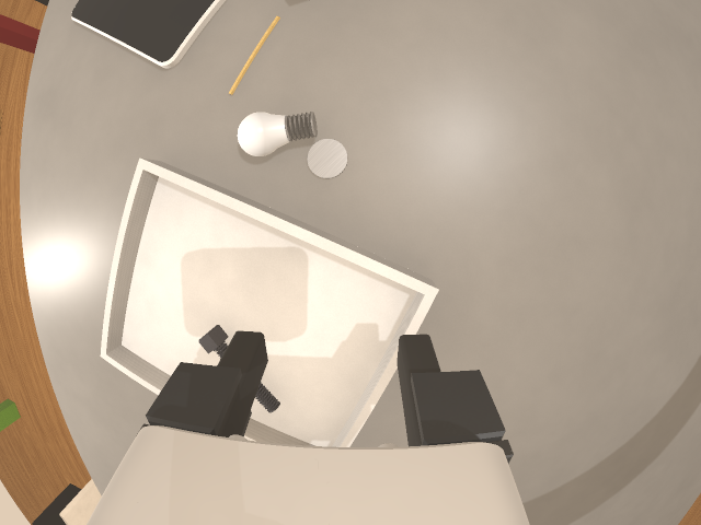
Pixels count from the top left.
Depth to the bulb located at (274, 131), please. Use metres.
Approximately 0.151 m
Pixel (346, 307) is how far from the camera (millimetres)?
Approximately 182 mm
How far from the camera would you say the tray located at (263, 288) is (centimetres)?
Approximately 18.3 cm
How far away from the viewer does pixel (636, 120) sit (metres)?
Approximately 0.152 m
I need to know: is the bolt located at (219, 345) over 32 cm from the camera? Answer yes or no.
No
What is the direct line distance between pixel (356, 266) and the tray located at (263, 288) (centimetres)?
Approximately 5.4 cm
